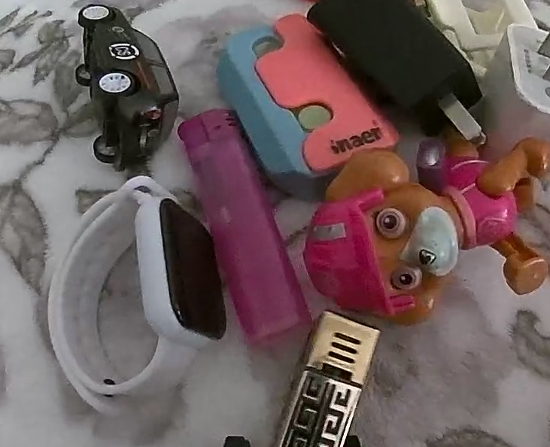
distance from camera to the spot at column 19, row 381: 129 millimeters.
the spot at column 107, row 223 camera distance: 129 millimeters.
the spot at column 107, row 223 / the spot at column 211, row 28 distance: 107 millimeters.
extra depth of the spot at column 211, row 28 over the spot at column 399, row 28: 58 millimeters.
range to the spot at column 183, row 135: 156 millimeters.
